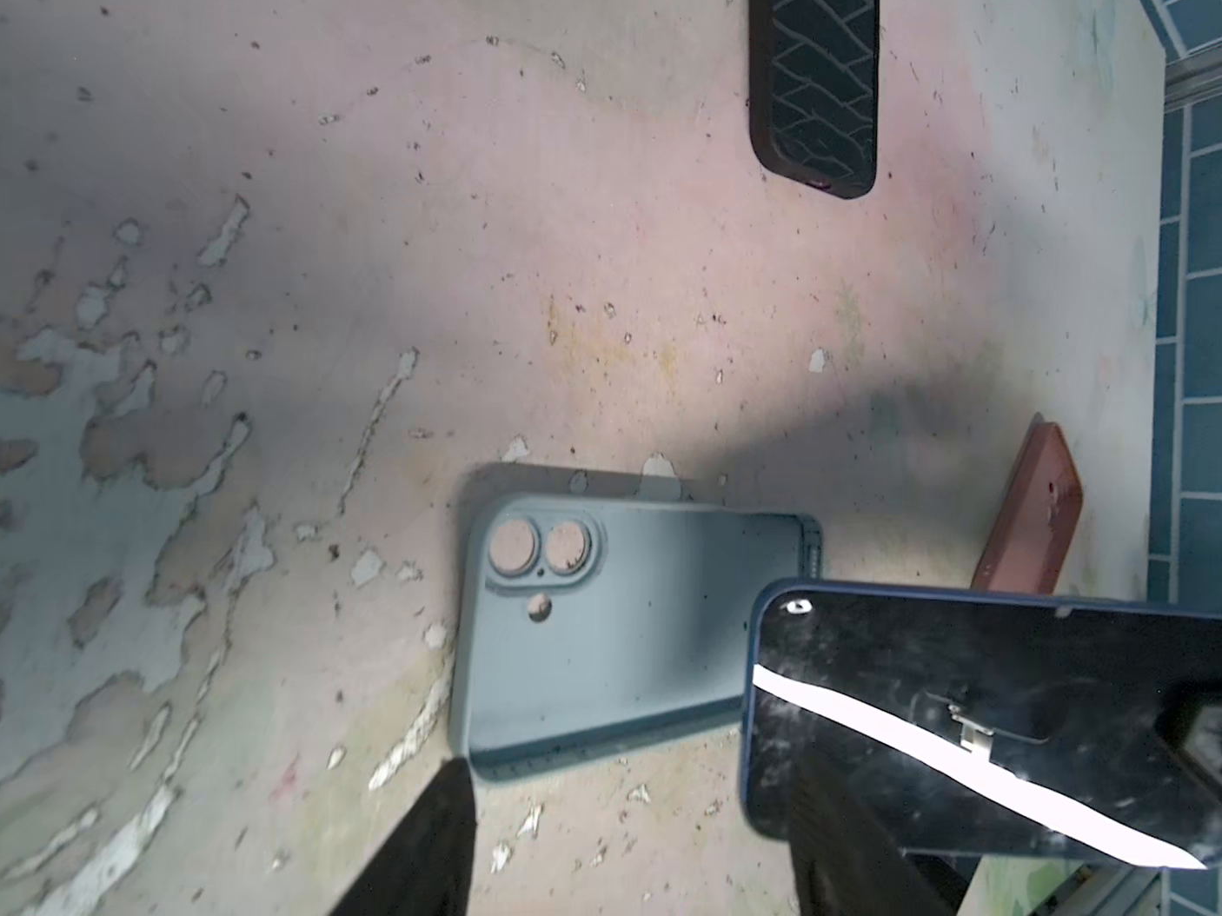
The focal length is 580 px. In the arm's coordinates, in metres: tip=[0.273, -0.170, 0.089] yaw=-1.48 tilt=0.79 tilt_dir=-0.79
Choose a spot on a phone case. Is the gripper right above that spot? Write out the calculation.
Phone case: pixel (602, 657)
Going straight down, the gripper lands at: (440, 649)
Gap right in the image: about 0.052 m
Gap up in the image: about -0.012 m
Image right, in the arm's axes = (cos(yaw), sin(yaw)) = (cos(-1.48), sin(-1.48)) = (0.091, -0.996)
Image up, in the arm's axes = (-sin(yaw), cos(yaw)) = (0.996, 0.091)
Move = gap right * image right + gap up * image up = 0.052 * (0.091, -0.996) + (-0.012) * (0.996, 0.091) = (-0.007, -0.053) m
Target = tip + move = (0.273, -0.170) + (-0.007, -0.053) = (0.266, -0.223) m
Length of the move = sqrt((-0.007)^2 + (-0.053)^2) = 0.053 m
Lined up (within 0.02 m)? 0.053 >= 0.02, so no
